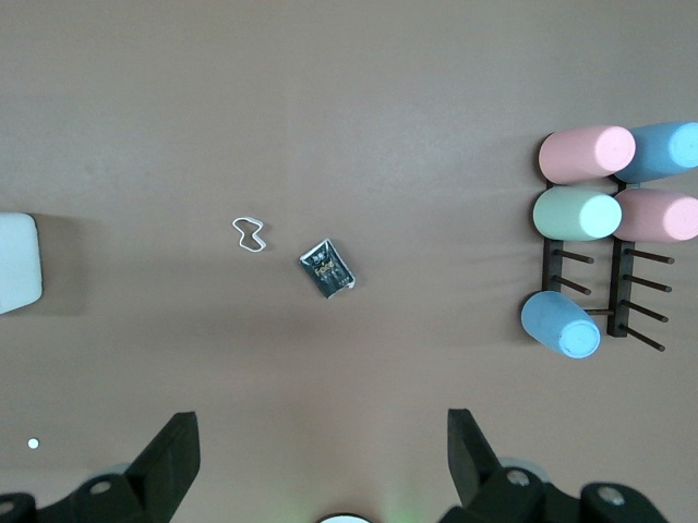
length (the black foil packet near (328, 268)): 7.6 centimeters
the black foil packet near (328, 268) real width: 5.3 centimeters
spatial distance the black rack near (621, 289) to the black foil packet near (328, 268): 45.0 centimeters
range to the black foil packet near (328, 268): 63.4 centimeters
